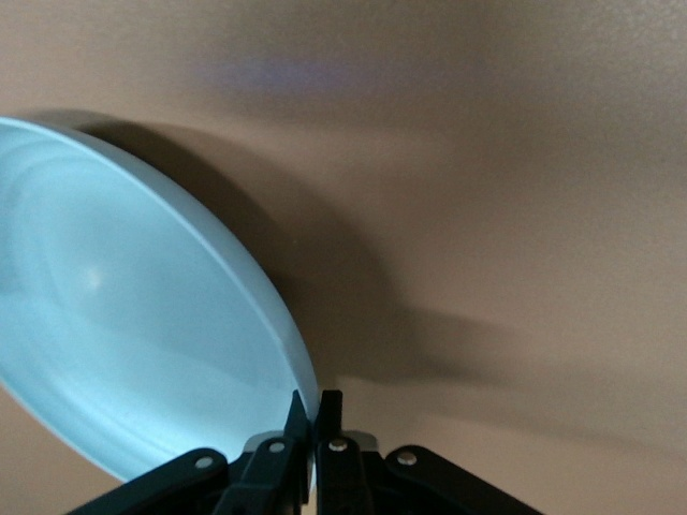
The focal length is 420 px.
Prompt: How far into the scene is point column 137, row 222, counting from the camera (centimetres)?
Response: About 15.5 centimetres.

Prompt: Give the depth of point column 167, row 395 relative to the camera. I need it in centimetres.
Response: About 20.1 centimetres.

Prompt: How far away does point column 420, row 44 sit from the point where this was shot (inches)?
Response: About 4.2 inches.

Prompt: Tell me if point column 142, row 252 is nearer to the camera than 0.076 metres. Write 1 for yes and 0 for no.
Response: 0

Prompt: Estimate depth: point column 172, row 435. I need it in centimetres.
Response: About 21.1 centimetres.

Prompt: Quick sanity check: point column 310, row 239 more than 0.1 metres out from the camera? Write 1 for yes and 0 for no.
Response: 1

